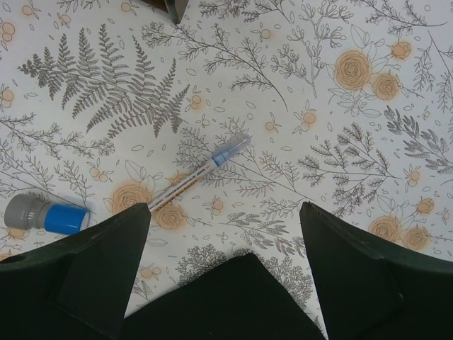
**The blue cap located at (230, 149) closer than 2 inches to the fingertips? Yes or no?**
No.

**How far are the pincers' tips from the white pen located at (190, 180)? Use a full sentence.**
The Euclidean distance from the gripper fingertips to the white pen located at (190, 180) is 5.2 inches.

**How far to the side of the end effector does the blue-and-grey cylinder located at (46, 214) lie? Use a full sentence.**
The TCP must translate sideways to align with the blue-and-grey cylinder located at (46, 214), by 6.5 inches left.

**The blue-and-grey cylinder located at (46, 214): still ahead of the fingertips after they advance 3.8 inches in the direction they face? Yes or no?**
No.

